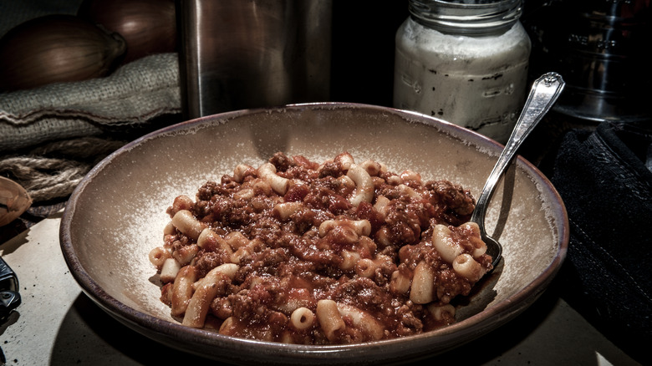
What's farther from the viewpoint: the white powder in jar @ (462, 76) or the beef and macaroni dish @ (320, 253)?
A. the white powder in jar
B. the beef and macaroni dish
A. the white powder in jar
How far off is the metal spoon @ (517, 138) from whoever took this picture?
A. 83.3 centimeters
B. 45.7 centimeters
B. 45.7 centimeters
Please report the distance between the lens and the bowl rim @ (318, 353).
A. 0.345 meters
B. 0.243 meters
A. 0.345 meters
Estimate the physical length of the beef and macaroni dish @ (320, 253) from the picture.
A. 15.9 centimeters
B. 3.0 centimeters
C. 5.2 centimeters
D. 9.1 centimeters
A. 15.9 centimeters
